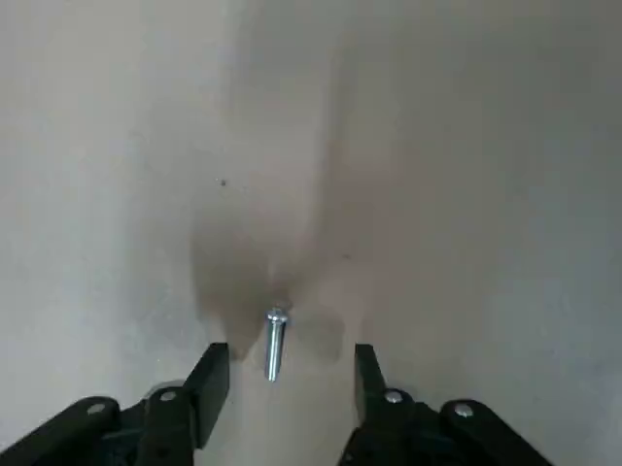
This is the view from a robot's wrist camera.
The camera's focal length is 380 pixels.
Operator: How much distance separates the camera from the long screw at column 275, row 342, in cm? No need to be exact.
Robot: Roughly 16 centimeters.
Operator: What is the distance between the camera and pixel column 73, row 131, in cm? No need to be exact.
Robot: Roughly 14 centimeters.
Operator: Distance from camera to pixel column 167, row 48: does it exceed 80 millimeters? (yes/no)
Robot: Yes.
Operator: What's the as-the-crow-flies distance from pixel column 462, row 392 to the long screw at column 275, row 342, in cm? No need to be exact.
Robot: Roughly 9 centimeters.
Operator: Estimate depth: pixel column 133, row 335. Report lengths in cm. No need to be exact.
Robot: Roughly 16 centimeters.
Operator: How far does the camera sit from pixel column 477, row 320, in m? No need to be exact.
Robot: Roughly 0.16 meters.
